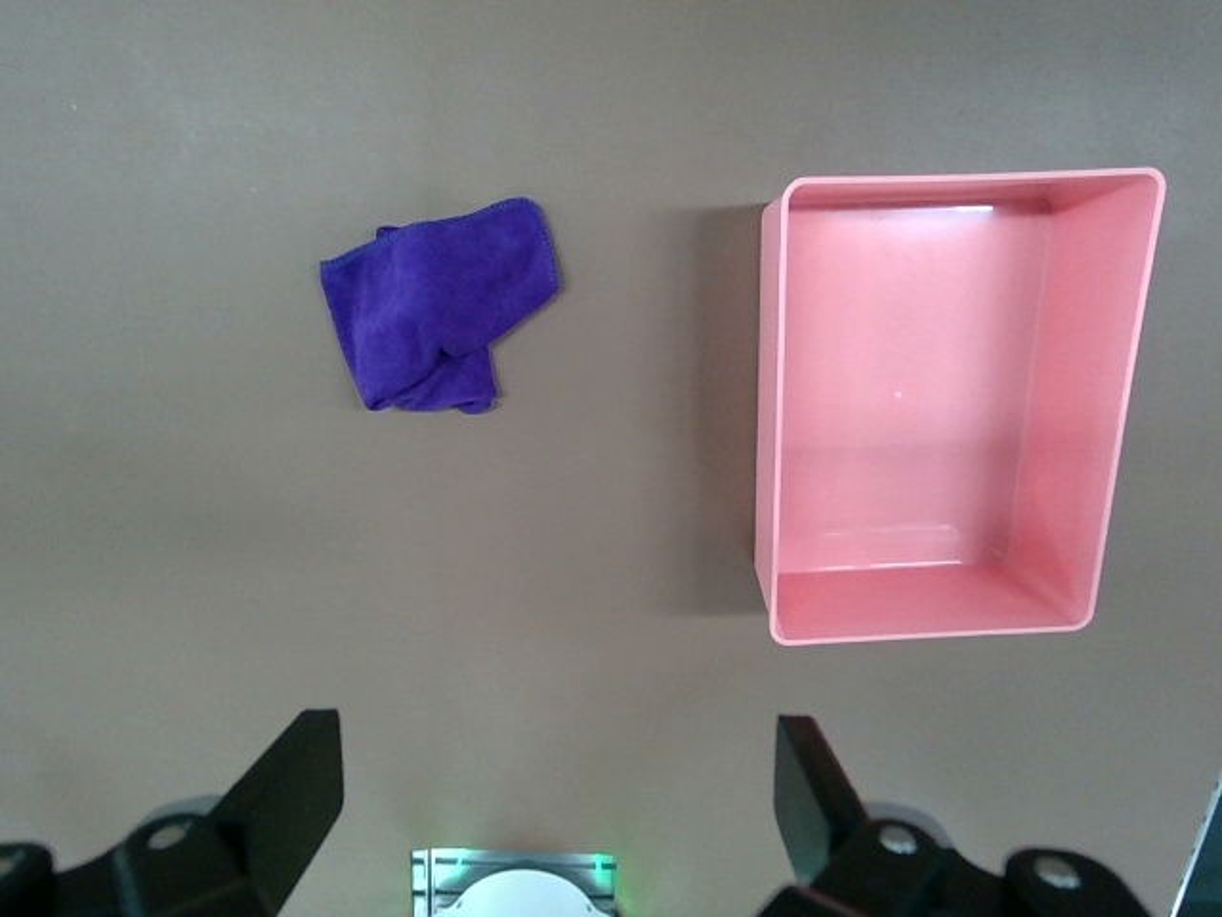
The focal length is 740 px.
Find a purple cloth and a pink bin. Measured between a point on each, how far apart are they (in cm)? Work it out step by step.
Purple cloth: pixel (426, 295), depth ≈ 52.2 cm
Pink bin: pixel (951, 316), depth ≈ 56.9 cm
Offset in the image plane ≈ 39.4 cm
Depth offset = 56.9 - 52.2 = 4.7 cm
Straight-line distance = sqrt(offset in the image plane^2 + depth offset^2) = sqrt(39.4^2 + 4.7^2) = 39.7 cm
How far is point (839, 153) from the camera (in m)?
0.534
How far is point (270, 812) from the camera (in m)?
0.118
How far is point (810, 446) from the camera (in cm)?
59.6
